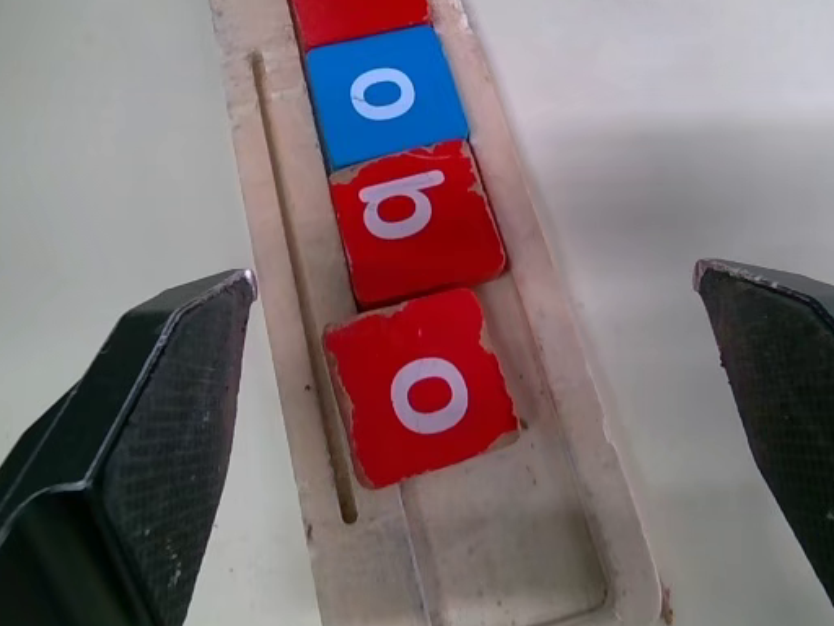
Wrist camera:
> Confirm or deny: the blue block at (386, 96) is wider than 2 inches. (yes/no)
no
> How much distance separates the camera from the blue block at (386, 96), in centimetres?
14.3
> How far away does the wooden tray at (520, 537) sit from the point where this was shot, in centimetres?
11.4
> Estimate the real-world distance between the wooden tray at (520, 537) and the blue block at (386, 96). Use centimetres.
9.3
